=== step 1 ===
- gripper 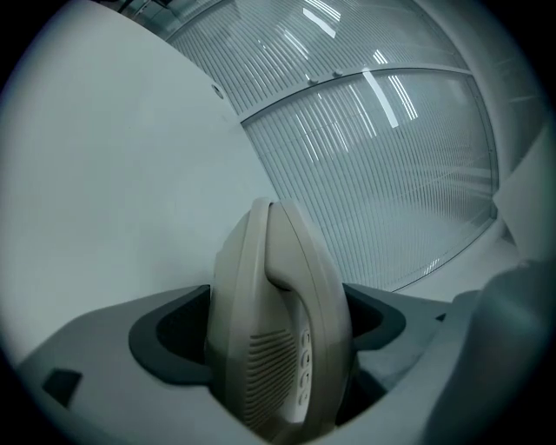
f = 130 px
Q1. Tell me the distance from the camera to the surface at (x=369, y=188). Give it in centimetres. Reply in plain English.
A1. The surface at (x=369, y=188) has a depth from the camera of 45.4 cm.

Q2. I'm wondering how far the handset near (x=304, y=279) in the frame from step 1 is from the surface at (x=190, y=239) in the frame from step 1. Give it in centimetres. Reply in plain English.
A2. The estimated distance from the handset near (x=304, y=279) in the frame from step 1 to the surface at (x=190, y=239) in the frame from step 1 is 10.6 cm.

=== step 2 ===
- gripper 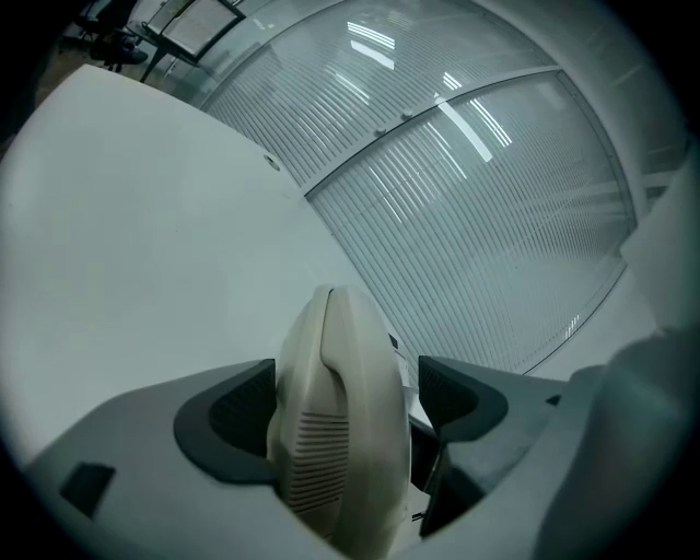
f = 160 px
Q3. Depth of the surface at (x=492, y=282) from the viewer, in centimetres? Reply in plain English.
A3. Measured from the camera, the surface at (x=492, y=282) is 45.3 cm away.

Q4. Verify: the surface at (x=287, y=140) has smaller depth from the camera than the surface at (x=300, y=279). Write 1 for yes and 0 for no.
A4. 0

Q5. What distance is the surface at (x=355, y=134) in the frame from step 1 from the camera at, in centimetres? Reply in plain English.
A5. The range from the camera to the surface at (x=355, y=134) in the frame from step 1 is 40.1 cm.

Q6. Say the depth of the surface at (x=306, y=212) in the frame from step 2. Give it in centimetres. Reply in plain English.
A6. The depth of the surface at (x=306, y=212) in the frame from step 2 is 42.4 cm.

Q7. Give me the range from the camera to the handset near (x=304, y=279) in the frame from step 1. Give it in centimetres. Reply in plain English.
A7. The depth of the handset near (x=304, y=279) in the frame from step 1 is 7.8 cm.

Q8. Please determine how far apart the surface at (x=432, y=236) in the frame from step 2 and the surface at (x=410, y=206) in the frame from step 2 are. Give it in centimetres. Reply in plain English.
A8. The distance of the surface at (x=432, y=236) in the frame from step 2 from the surface at (x=410, y=206) in the frame from step 2 is about 11.7 cm.

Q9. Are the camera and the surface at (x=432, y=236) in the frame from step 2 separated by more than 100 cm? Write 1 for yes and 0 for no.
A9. 0

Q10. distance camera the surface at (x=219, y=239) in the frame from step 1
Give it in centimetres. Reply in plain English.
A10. The distance from the camera to the surface at (x=219, y=239) in the frame from step 1 is 14.8 cm.

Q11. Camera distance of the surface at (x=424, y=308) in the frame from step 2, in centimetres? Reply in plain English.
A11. The depth of the surface at (x=424, y=308) in the frame from step 2 is 51.9 cm.

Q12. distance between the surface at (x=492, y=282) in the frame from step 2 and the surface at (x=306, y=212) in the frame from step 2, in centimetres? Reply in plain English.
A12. In the real scene, the surface at (x=492, y=282) in the frame from step 2 and the surface at (x=306, y=212) in the frame from step 2 are separated by 62.6 cm, point to point.

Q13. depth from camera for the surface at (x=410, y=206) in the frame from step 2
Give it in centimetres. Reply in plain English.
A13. Measured from the camera, the surface at (x=410, y=206) in the frame from step 2 is 46.9 cm away.

